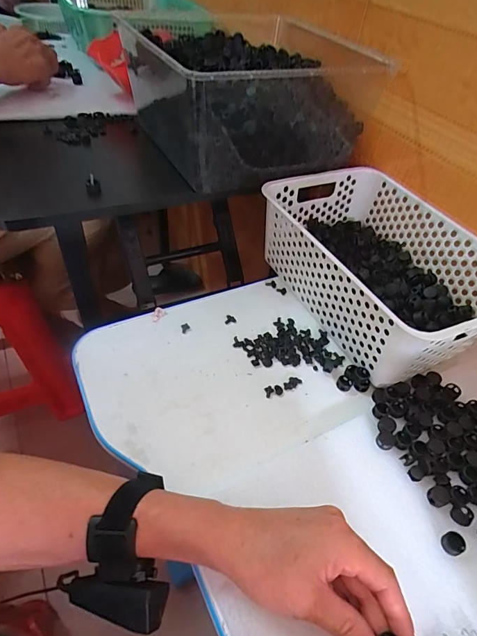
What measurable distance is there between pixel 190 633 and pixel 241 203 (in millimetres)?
1260

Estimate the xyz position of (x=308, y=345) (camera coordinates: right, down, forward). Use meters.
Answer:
(0.087, 0.034, 0.479)

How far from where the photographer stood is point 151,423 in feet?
1.293

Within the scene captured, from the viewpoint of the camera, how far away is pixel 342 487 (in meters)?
0.354

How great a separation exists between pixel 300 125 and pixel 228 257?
35.6 cm

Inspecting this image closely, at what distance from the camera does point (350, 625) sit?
25.0 centimetres

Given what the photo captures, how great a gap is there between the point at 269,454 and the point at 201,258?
1.197m

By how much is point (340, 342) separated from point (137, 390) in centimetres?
24.8

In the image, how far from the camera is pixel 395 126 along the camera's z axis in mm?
550

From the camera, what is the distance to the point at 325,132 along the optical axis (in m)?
0.537

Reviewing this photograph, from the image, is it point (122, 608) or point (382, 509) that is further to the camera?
point (382, 509)

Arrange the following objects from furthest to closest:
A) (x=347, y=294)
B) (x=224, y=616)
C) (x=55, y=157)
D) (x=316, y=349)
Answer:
(x=55, y=157), (x=316, y=349), (x=347, y=294), (x=224, y=616)

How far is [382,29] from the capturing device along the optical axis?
521 mm

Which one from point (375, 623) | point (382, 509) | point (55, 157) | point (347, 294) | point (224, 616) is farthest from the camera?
point (55, 157)

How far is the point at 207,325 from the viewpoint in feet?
1.621

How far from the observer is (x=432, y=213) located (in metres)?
0.523

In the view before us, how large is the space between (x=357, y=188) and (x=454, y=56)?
0.195m

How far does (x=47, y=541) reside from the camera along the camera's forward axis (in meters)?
0.278

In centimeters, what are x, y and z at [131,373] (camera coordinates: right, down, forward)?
(-11.8, 6.1, 43.1)

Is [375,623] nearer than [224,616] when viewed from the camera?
Yes

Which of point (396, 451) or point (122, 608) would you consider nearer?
point (122, 608)

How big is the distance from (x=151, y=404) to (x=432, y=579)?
0.293 metres

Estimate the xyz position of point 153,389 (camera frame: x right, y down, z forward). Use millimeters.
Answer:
(-92, 77, 421)
